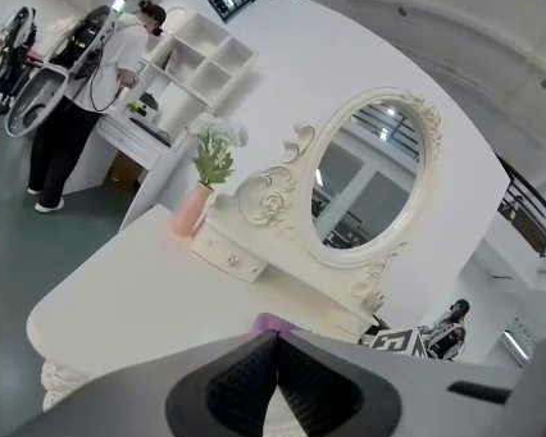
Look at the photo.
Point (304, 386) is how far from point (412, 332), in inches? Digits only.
8.2
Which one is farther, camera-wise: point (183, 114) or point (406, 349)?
point (183, 114)
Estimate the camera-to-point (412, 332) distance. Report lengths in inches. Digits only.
7.4
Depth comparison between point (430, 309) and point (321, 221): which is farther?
point (321, 221)
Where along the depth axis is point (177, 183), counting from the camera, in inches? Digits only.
70.3
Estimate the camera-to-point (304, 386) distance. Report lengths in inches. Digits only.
2.8
